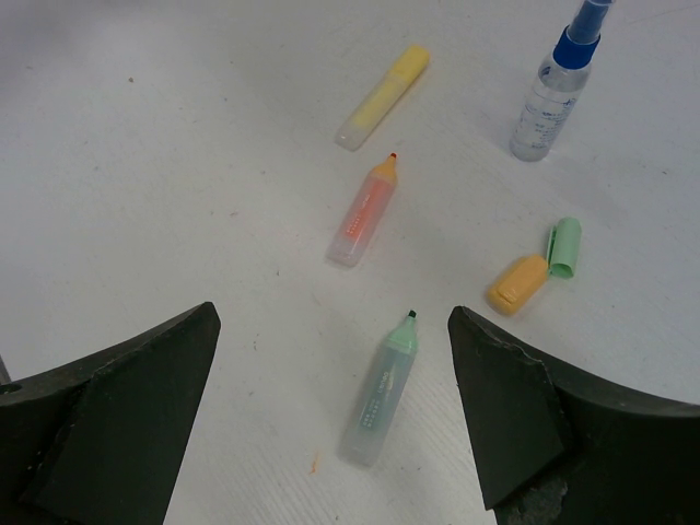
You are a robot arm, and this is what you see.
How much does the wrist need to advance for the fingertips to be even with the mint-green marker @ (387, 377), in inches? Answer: 1.5 in
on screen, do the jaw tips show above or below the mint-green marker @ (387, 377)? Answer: above
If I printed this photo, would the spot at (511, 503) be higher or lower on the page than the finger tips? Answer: lower
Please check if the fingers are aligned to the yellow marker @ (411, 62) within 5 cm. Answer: no
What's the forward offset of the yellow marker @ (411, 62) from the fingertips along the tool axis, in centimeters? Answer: 29.8 cm
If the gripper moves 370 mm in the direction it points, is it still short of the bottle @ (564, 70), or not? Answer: no
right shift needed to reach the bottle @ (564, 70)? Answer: yes
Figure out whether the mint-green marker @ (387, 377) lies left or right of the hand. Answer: right
